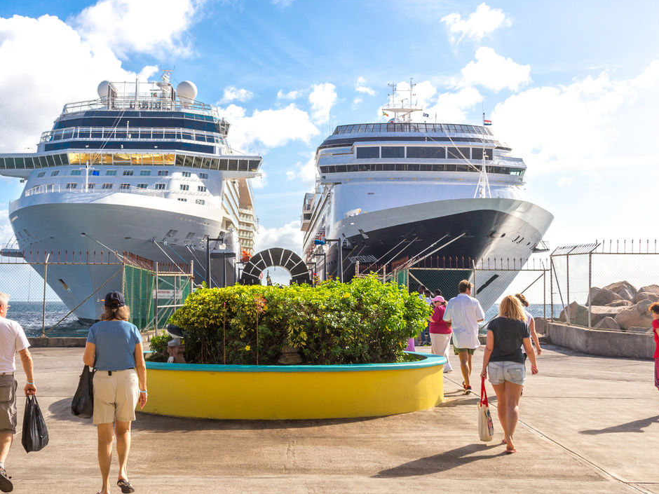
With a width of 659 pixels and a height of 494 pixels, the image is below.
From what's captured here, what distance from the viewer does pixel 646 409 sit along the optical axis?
8.23 meters

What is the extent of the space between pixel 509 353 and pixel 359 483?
1977 millimetres

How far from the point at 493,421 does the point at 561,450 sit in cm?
122

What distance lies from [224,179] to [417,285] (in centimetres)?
1342

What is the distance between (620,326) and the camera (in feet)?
62.7

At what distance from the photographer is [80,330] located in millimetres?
24361

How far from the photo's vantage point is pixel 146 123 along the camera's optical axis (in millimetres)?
36713

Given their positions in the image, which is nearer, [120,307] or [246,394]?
[120,307]

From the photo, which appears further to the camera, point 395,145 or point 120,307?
point 395,145

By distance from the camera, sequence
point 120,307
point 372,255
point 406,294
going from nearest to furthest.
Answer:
point 120,307 → point 406,294 → point 372,255

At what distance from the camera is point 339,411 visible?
7.25 m

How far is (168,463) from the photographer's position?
531cm

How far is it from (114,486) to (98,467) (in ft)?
2.36

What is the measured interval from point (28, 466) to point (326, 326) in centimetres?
349

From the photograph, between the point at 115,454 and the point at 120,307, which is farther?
the point at 115,454

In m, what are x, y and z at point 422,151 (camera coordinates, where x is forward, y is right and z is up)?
(35.94, 5.01, 5.26)

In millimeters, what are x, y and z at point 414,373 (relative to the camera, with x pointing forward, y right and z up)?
(7765, 986, -1489)

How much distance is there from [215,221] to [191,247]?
6.37 feet

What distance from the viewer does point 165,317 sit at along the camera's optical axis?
1921cm

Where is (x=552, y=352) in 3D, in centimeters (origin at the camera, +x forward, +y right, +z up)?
(1658, 544, -258)

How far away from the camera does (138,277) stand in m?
17.4

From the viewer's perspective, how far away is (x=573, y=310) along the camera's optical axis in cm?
2048

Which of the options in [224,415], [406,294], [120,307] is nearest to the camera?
[120,307]
